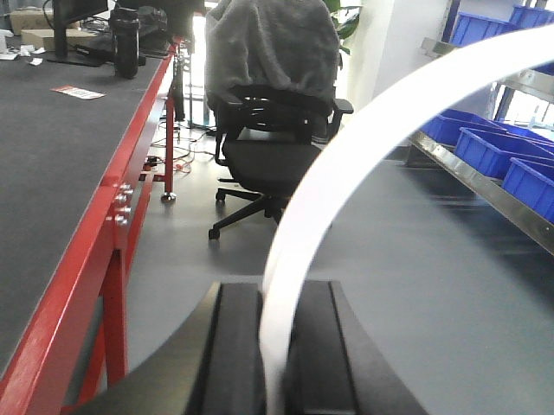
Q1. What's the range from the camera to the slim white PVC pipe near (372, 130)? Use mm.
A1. 87 mm

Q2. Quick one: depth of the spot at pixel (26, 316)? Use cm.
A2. 47.2 cm

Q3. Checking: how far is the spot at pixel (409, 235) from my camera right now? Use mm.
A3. 2693 mm

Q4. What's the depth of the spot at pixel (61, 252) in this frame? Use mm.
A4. 583 mm

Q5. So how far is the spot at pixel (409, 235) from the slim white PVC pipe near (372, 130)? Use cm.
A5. 276.2 cm

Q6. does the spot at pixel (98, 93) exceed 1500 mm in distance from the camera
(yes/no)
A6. no

